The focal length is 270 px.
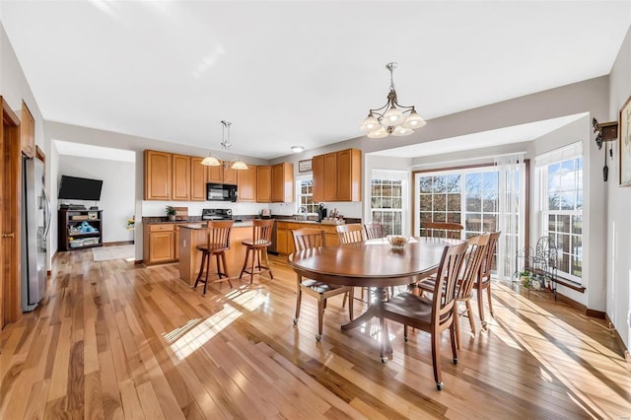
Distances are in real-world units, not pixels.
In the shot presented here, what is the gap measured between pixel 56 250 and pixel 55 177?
6.04 feet

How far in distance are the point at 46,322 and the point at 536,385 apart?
4205 millimetres

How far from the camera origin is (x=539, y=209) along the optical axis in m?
3.92

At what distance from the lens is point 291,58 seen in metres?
2.40

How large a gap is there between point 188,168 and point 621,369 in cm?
648

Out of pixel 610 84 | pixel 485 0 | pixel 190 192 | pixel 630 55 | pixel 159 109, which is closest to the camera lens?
pixel 485 0

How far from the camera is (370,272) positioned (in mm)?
1709

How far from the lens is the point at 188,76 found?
273cm

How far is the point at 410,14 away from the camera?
72.9 inches

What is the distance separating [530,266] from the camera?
3.90 m

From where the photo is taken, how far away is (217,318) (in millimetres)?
2768

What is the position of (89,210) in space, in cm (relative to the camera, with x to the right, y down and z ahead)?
(-615, 1, 720)

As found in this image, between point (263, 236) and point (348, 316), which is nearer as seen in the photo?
point (348, 316)

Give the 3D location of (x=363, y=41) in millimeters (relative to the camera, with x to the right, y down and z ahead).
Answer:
(386, -1358, 2141)

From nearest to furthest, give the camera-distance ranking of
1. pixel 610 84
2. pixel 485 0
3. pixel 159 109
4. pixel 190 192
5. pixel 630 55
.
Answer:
pixel 485 0
pixel 630 55
pixel 610 84
pixel 159 109
pixel 190 192

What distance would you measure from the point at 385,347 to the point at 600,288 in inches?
97.8

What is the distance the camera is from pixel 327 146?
5586 millimetres

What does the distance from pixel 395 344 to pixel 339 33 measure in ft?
8.48

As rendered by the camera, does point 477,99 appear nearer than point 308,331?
No

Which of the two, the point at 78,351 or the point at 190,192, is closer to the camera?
the point at 78,351

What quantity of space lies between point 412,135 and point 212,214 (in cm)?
458

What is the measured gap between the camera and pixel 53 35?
6.95ft

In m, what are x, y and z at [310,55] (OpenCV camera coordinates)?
(-0.05, -1.37, 2.35)
